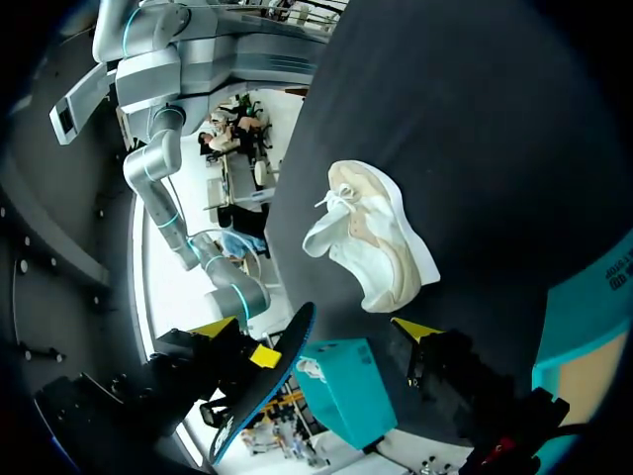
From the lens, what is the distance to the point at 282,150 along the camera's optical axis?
9.344 ft

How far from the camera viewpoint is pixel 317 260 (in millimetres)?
648

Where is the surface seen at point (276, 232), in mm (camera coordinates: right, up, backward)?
(-184, 51, -996)

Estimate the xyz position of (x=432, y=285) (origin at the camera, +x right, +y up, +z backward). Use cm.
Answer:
(18.7, -6.8, -28.9)

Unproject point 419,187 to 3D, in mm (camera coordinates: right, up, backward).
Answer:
(159, 84, -281)

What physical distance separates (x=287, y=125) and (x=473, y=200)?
2857mm

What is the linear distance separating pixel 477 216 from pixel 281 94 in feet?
10.827

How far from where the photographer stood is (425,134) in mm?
245

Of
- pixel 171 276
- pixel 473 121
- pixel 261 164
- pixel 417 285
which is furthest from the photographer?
pixel 171 276

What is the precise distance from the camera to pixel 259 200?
10.561ft

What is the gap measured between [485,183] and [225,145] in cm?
414.3

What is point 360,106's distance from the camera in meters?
0.344

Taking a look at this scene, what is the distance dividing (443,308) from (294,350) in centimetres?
23.4

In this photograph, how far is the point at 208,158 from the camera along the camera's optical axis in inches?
150.06

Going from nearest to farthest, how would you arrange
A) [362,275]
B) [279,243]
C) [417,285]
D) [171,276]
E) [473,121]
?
[473,121] < [417,285] < [362,275] < [279,243] < [171,276]

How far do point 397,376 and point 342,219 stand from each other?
15.20 inches

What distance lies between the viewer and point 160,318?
2.454 m

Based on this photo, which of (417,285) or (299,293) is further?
(299,293)

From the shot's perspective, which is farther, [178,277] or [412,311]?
[178,277]

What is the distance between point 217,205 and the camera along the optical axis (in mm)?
3455

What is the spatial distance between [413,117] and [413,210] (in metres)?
0.149

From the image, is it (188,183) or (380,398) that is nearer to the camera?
(380,398)

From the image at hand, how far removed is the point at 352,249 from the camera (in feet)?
0.989
